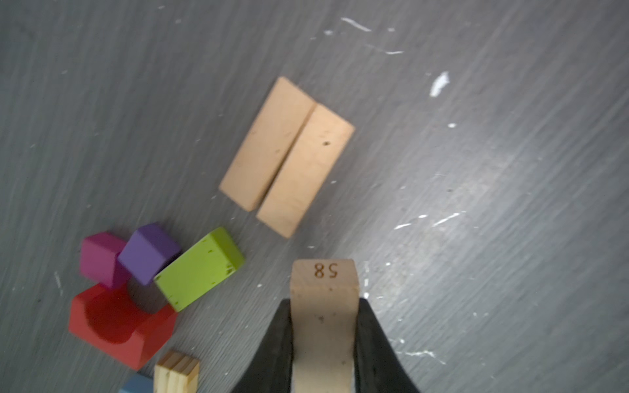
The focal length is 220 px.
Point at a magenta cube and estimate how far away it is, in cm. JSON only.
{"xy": [101, 247], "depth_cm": 16.2}
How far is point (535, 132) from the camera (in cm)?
11.9
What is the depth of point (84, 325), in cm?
15.6
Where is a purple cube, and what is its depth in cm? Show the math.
Position in the image: (151, 250)
Opposite edges: (131, 236), (163, 267)
Apparent size = √((163 - 131)² + (267 - 236)²) = 45 px
Real size ≈ 3.1 cm
Depth = focal length × real size / apparent size = 220 × 3.1 / 45 = 15.2 cm
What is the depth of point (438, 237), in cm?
13.6
